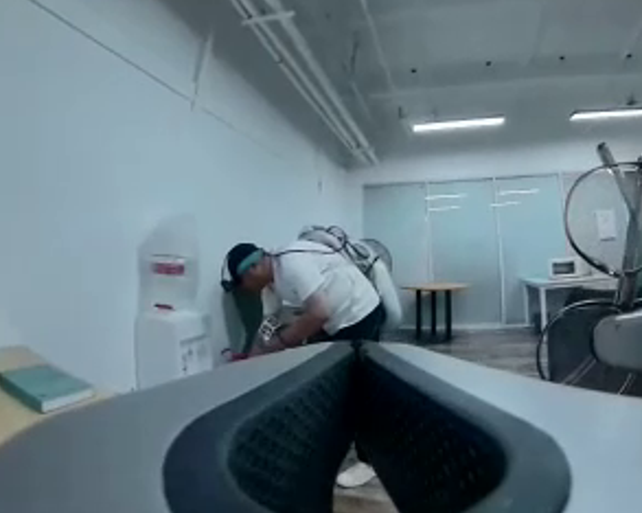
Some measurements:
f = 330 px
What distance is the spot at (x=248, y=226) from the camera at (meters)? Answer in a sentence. From where the picture was taken, the spot at (x=248, y=226) is about 3.02 m away.
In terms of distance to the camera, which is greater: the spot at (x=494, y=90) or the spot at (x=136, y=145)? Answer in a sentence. Between the spot at (x=494, y=90) and the spot at (x=136, y=145), the greater distance from the camera belongs to the spot at (x=494, y=90).
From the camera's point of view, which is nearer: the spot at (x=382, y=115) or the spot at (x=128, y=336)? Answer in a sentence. Of the spot at (x=382, y=115) and the spot at (x=128, y=336), the lower depth value goes to the spot at (x=128, y=336).
